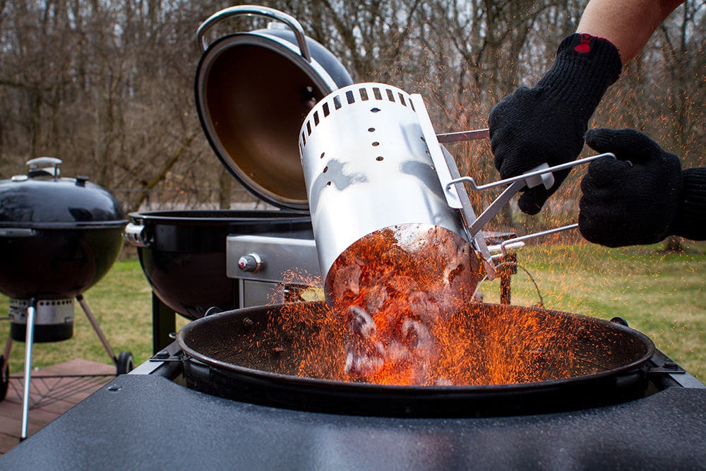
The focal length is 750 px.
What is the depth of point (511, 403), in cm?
100.4
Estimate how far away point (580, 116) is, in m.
1.245
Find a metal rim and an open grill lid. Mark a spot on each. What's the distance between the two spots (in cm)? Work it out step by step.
Metal rim: at (202, 105), depth ≈ 209.3 cm
Open grill lid: at (263, 101), depth ≈ 206.6 cm
Offset in the image plane ≈ 17.3 cm
Depth offset = 209.3 - 206.6 = 2.7 cm
Straight-line distance = √(offset in the image plane² + depth offset²) = √(17.3² + 2.7²) = 17.5 cm
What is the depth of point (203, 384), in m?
1.118
